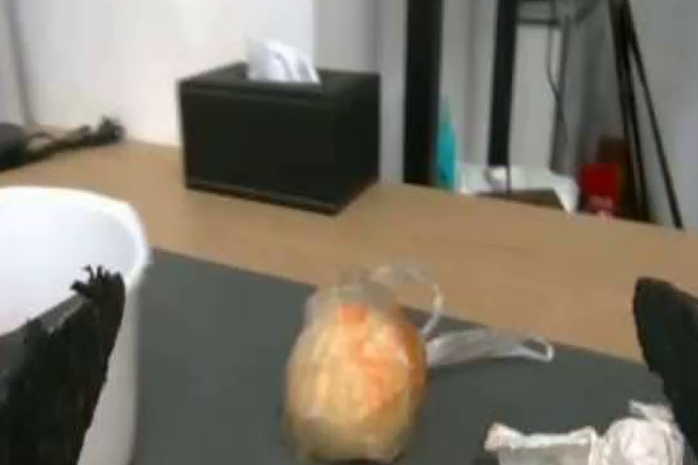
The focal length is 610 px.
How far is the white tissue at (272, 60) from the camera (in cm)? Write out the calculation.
Actual size ≈ 7.6 cm
Edges: (247, 59), (312, 62)
Size in pixels = sqrt((312 - 247)^2 + (62 - 59)^2) = 65 px
Distance = focal length * actual size / size in pixels = 610 * 7.6 / 65 = 71.3 cm
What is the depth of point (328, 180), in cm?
62.2
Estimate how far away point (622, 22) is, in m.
2.271
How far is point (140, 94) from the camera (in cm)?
86.4
